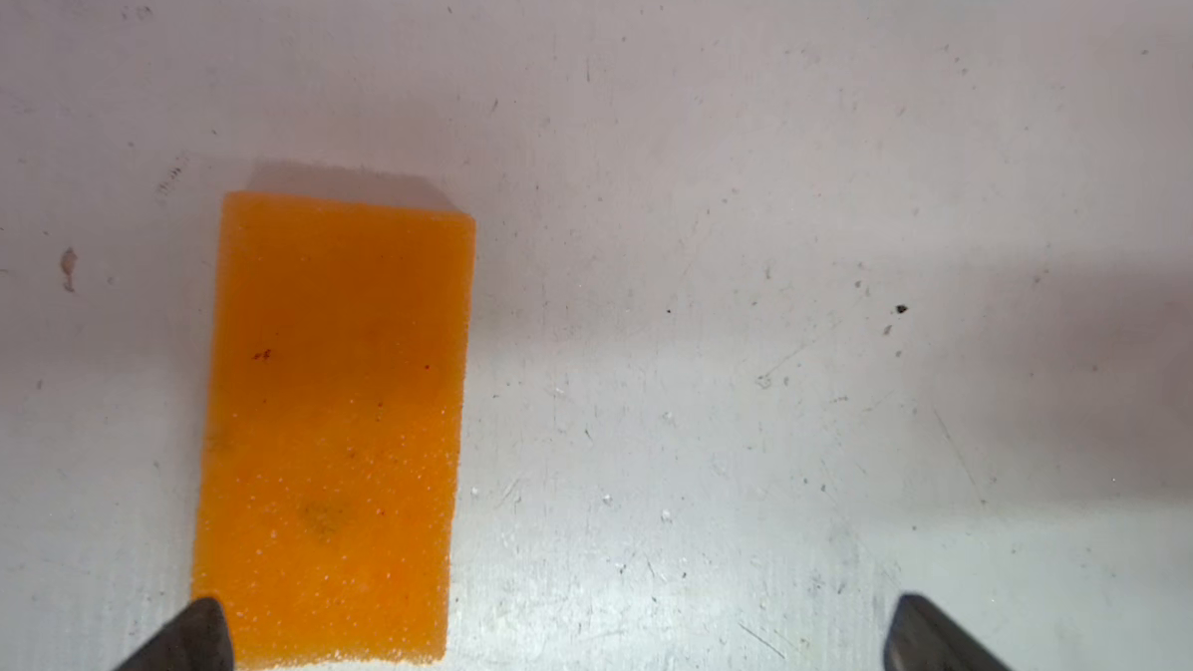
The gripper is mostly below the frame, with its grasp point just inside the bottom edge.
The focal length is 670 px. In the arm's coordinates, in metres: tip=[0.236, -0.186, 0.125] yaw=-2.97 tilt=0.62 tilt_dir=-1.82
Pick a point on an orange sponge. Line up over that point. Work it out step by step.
Orange sponge: pixel (327, 503)
Spot straight below the gripper: (452, 483)
Error right in the picture ≈ -0.033 m
Error up in the picture ≈ -0.003 m
Picture right, in the arm's axes = (cos(yaw), sin(yaw)) = (cos(-2.97), sin(-2.97)) = (-0.985, -0.171)
Picture up, in the arm's axes = (-sin(yaw), cos(yaw)) = (0.171, -0.985)
Move = error right · picture right + error up · picture up = -0.033 · (-0.985, -0.171) + (-0.003) · (0.171, -0.985) = (0.032, 0.009) m
Goal = tip + move = (0.236, -0.186) + (0.032, 0.009) = (0.268, -0.177) m
Length of the move = √(0.032² + 0.009²) = 0.033 m
Already lined up (within 0.02 m)? 0.033 ≥ 0.02, so no
